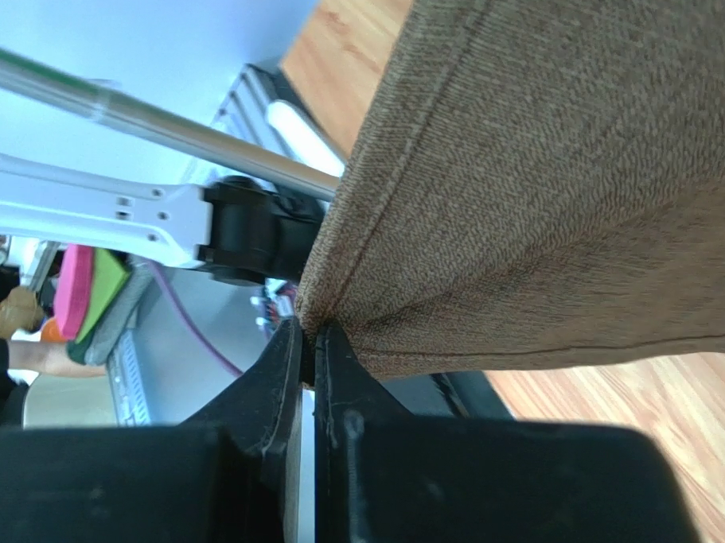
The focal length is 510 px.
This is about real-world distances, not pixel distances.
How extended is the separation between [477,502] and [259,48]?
2.329 ft

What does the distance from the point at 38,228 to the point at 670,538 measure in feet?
1.246

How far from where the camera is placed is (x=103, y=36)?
1.828 feet

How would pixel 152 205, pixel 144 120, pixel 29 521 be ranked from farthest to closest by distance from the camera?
pixel 152 205
pixel 144 120
pixel 29 521

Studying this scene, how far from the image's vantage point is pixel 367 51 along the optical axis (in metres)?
0.510

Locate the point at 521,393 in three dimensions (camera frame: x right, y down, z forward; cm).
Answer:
(10.8, 8.4, 36.5)

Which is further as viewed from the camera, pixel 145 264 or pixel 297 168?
pixel 145 264

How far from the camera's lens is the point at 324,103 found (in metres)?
0.547

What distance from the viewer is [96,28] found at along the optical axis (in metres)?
0.546

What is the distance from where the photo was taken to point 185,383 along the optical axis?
68.7 cm

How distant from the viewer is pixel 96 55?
1.867 feet

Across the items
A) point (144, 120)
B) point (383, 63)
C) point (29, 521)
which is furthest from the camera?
point (383, 63)

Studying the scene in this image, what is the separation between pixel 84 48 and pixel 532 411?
592mm

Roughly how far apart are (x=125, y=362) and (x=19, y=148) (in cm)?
38.1

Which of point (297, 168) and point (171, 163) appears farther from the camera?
point (171, 163)

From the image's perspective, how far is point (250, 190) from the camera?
0.422 m

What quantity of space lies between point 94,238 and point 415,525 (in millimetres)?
378

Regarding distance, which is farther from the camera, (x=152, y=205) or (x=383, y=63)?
(x=383, y=63)

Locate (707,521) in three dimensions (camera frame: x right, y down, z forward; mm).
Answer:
(181, 132, 289)

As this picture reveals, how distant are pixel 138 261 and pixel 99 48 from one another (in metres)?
0.324

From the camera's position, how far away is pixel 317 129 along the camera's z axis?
21.49 inches

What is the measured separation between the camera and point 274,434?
7.1 cm

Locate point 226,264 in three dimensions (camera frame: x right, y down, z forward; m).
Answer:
(-0.112, -0.006, 0.413)
